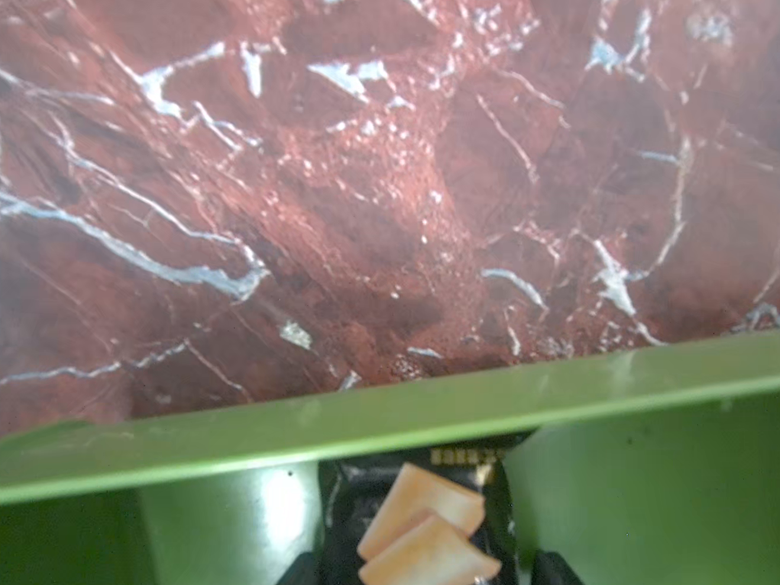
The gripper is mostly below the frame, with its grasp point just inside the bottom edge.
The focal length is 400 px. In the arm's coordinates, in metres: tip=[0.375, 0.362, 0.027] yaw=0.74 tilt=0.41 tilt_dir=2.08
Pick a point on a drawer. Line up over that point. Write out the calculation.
Drawer: at (730, 518)
Going straight down, the gripper lands at: (429, 572)
Offset right in the image ≈ 0.078 m
Offset up in the image ≈ 0.009 m
Image right, in the arm's axes = (cos(yaw), sin(yaw)) = (cos(0.74), sin(0.74)) = (0.738, 0.674)
Image up, in the arm's axes = (-sin(yaw), cos(yaw)) = (-0.674, 0.738)
Move = offset right * image right + offset up * image up = 0.078 * (0.738, 0.674) + 0.009 * (-0.674, 0.738) = (0.051, 0.059) m
Target = tip + move = (0.375, 0.362) + (0.051, 0.059) = (0.426, 0.421) m
Length of the move = sqrt(0.051^2 + 0.059^2) = 0.078 m
Lined up to begin with (within 0.02 m)? 0.078 >= 0.02, so no
